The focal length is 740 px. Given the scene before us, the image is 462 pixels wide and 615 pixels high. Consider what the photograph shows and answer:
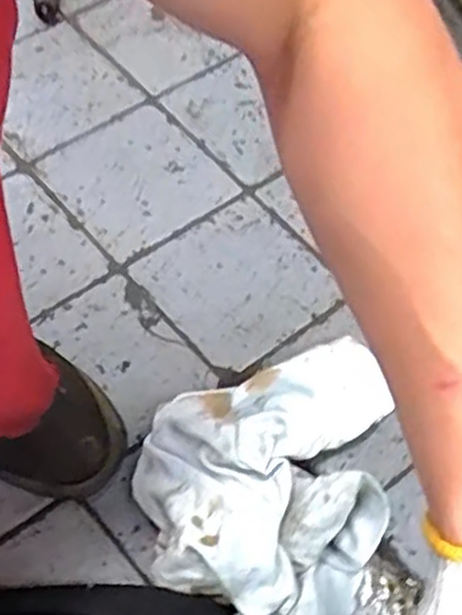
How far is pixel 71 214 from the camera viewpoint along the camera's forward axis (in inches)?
28.91

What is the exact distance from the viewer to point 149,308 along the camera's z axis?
2.219ft

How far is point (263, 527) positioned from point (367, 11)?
311 millimetres

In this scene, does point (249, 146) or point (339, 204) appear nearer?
point (339, 204)

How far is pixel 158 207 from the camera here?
2.434 feet

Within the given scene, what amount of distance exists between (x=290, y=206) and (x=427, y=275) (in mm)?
450

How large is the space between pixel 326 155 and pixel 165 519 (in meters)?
0.299

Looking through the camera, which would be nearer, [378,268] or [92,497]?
[378,268]

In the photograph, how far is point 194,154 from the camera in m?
0.790

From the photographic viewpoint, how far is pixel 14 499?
562mm

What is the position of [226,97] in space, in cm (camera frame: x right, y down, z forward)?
(-0.4, -20.9, 83.1)

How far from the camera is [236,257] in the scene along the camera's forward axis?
2.343 ft

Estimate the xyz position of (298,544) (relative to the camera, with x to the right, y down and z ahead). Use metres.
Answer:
(0.048, 0.165, 0.495)

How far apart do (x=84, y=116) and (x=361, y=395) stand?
1.365 feet

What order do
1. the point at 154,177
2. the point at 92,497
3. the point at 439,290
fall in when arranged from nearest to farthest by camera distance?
the point at 439,290
the point at 92,497
the point at 154,177

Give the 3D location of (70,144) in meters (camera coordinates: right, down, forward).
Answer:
(-0.158, -0.153, 0.781)

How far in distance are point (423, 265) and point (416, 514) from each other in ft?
1.040

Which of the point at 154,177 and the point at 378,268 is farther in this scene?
the point at 154,177

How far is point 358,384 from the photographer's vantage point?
61.9 cm

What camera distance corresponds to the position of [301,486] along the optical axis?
0.541 meters

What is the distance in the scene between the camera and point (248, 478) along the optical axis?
0.515 m

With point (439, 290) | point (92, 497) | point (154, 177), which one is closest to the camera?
point (439, 290)

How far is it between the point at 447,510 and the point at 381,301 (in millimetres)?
94
